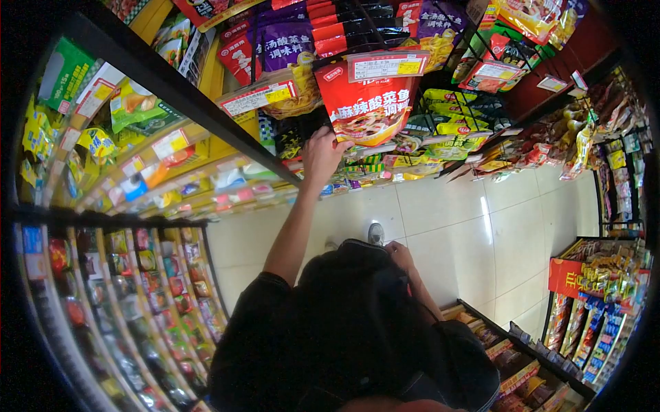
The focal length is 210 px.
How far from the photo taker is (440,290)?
1.447 metres

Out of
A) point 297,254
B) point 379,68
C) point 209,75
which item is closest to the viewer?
point 379,68

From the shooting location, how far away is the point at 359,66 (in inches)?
8.12

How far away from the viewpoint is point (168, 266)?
40.05 inches

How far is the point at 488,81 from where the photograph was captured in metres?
0.400

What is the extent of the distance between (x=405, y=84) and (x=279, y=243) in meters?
0.397

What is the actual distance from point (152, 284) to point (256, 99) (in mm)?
1367

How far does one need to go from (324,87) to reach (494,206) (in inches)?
73.09

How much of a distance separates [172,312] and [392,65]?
1524 mm

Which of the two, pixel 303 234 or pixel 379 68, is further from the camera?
pixel 303 234

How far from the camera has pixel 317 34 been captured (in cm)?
27.9

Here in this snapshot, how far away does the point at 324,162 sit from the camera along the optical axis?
17.25 inches

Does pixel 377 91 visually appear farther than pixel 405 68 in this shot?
Yes

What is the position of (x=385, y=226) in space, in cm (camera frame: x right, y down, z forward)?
(35.9, 17.8, 152.3)

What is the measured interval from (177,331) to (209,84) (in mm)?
1383

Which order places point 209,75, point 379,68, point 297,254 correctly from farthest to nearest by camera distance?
point 297,254, point 209,75, point 379,68

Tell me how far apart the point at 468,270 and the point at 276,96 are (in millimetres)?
1839

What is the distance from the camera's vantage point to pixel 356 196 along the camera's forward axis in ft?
4.998

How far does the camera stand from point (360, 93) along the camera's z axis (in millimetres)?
320

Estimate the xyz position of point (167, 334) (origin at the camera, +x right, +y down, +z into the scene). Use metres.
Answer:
(-0.993, 0.780, 0.739)

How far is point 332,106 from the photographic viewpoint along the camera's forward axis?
0.353 metres

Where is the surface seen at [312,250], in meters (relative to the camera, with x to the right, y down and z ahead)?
(-0.170, 0.347, 1.475)

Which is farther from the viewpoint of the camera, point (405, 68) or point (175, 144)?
point (175, 144)
